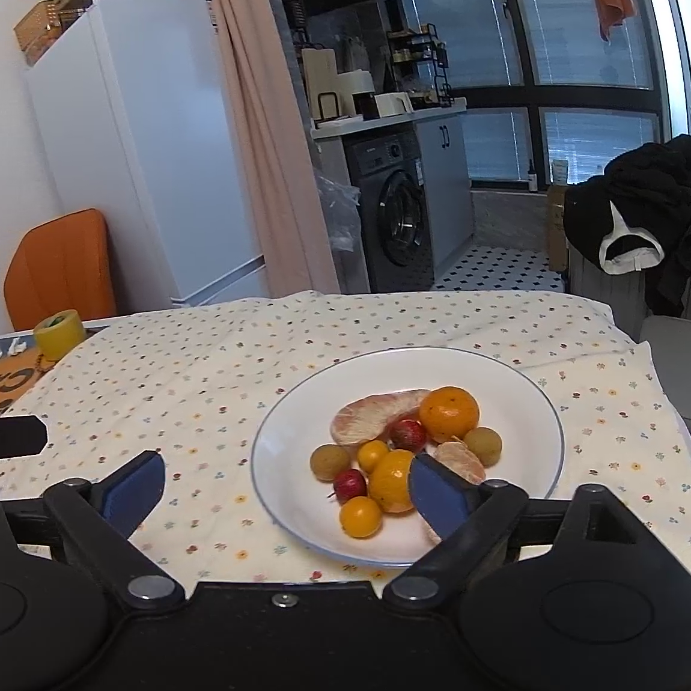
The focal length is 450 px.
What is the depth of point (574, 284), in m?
1.026
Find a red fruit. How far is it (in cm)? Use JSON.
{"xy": [407, 432], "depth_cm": 29.3}
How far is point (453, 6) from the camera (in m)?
1.979
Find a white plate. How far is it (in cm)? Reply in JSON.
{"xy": [517, 408], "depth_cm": 28.5}
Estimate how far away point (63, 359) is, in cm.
56.2
